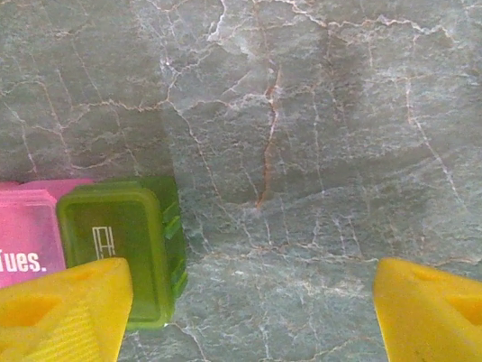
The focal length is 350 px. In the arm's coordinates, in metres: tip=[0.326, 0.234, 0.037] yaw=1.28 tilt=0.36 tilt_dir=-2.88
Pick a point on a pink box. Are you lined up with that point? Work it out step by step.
Pink box: pixel (14, 222)
Spot straight below the gripper: (264, 243)
Offset right in the picture ≈ -0.068 m
Offset up in the picture ≈ 0.012 m
Picture right, in the arm's axes = (cos(yaw), sin(yaw)) = (cos(1.28), sin(1.28)) = (0.287, 0.958)
Picture up, in the arm's axes = (-sin(yaw), cos(yaw)) = (-0.958, 0.287)
Move = offset right × picture right + offset up × picture up = -0.068 × (0.287, 0.958) + 0.012 × (-0.958, 0.287) = (-0.031, -0.062) m
Target = tip + move = (0.326, 0.234) + (-0.031, -0.062) = (0.295, 0.172) m
Length of the move = √((-0.031)² + (-0.062)²) = 0.069 m
Lined up (within 0.02 m)? 0.069 ≥ 0.02, so no
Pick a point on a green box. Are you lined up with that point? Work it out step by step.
Green box: pixel (126, 218)
Spot straight below the gripper: (264, 243)
Offset right in the picture ≈ -0.033 m
Offset up in the picture ≈ 0.015 m
Picture right, in the arm's axes = (cos(yaw), sin(yaw)) = (cos(1.28), sin(1.28)) = (0.287, 0.958)
Picture up, in the arm's axes = (-sin(yaw), cos(yaw)) = (-0.958, 0.287)
Move = offset right × picture right + offset up × picture up = -0.033 × (0.287, 0.958) + 0.015 × (-0.958, 0.287) = (-0.024, -0.027) m
Target = tip + move = (0.326, 0.234) + (-0.024, -0.027) = (0.302, 0.207) m
Length of the move = √((-0.024)² + (-0.027)²) = 0.036 m
Lined up (within 0.02 m)? 0.036 ≥ 0.02, so no
